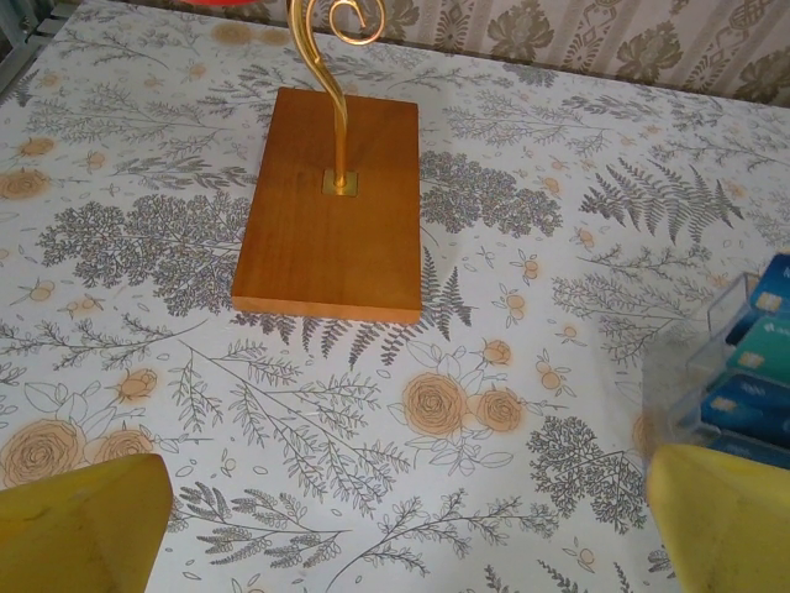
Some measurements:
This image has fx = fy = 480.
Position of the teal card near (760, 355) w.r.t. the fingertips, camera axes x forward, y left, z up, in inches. (6.2, -7.5, 0.1)
